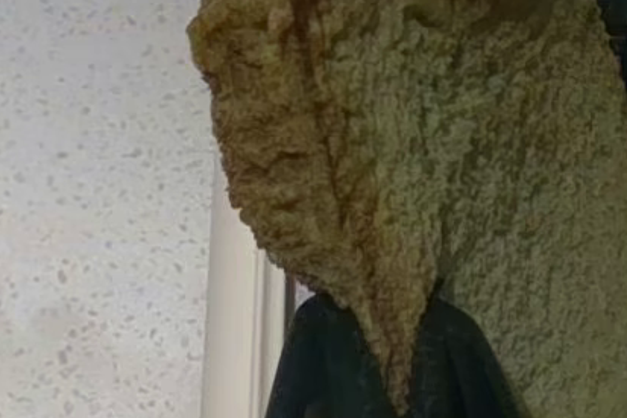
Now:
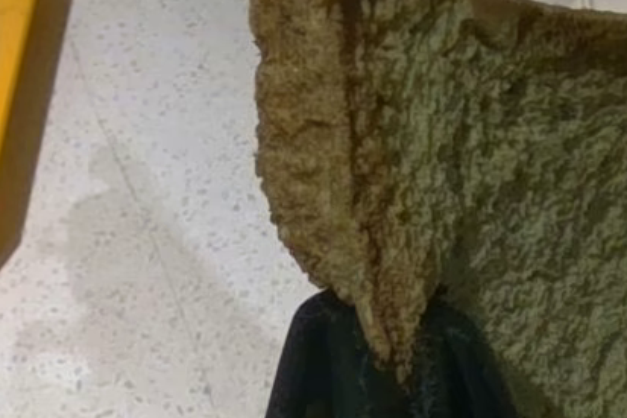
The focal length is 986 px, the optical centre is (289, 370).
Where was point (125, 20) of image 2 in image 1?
out of view
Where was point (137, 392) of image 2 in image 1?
out of view
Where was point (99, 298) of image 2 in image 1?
out of view
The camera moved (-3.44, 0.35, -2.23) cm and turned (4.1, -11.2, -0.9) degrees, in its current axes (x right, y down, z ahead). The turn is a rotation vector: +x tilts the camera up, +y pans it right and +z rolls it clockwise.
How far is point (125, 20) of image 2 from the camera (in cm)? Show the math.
Same point in image 1: out of view, so can't triangulate
Estimated depth ≈ 51.0 cm
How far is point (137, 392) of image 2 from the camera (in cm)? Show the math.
Same point in image 1: out of view, so can't triangulate
Estimated depth ≈ 42.5 cm
